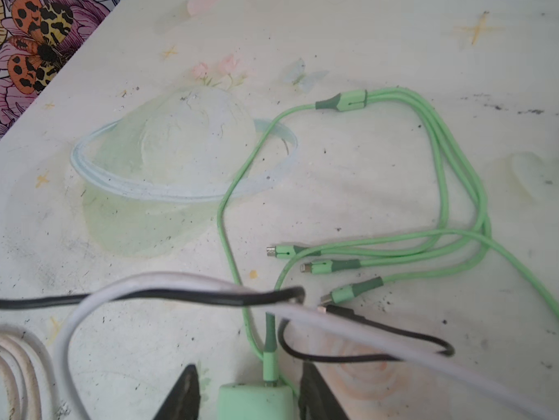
1. I'd like to know which is nearer the camera: the spot at 322,87 or the spot at 416,379.
the spot at 416,379
2. depth of the spot at 125,384
(Unit: cm)
about 18.5 cm
3. I want to know how far the spot at 79,215 is from the camera. (Unit: cm)
about 26.6 cm
4. Estimate the camera's range to the spot at 467,139. (Unit: cm)
about 21.6 cm
5. What's the camera depth reading for the spot at 400,146? (Unit: cm)
about 22.4 cm
